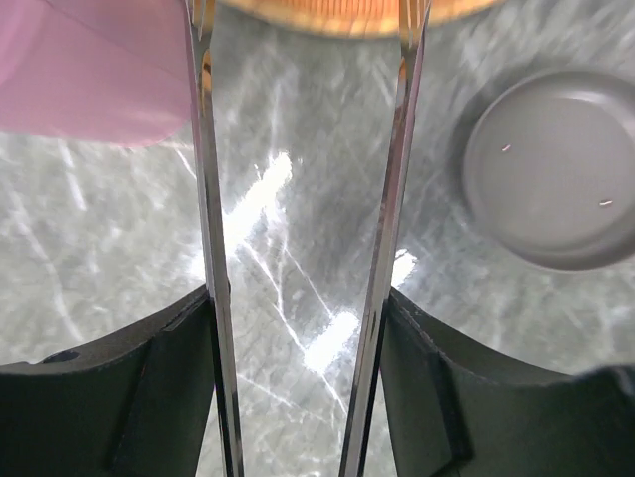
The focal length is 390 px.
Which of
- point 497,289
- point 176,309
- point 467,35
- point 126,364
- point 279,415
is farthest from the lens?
point 279,415

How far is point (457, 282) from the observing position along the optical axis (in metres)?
0.255

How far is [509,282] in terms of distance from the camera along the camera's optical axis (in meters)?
0.253

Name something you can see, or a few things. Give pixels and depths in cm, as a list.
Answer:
- open pink container (88, 69): 14.9 cm
- grey lid (552, 164): 23.2 cm

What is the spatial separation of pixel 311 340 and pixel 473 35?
8.51 inches

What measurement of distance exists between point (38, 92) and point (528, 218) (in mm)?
250

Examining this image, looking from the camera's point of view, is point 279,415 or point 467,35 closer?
point 467,35

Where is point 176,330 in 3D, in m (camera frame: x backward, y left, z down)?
(-0.095, 0.034, 0.022)

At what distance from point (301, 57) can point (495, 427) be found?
232 millimetres

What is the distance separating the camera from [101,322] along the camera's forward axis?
27.5 cm

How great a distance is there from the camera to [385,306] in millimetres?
122

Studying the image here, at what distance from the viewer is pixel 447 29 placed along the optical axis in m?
0.230

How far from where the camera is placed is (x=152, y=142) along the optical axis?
0.249 meters

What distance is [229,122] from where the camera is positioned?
0.246m

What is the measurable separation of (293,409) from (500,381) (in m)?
0.248

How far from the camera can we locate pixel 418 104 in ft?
0.780

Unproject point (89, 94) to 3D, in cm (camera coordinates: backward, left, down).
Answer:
(-16.0, 9.4, -5.9)

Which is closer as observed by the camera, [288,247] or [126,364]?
[126,364]
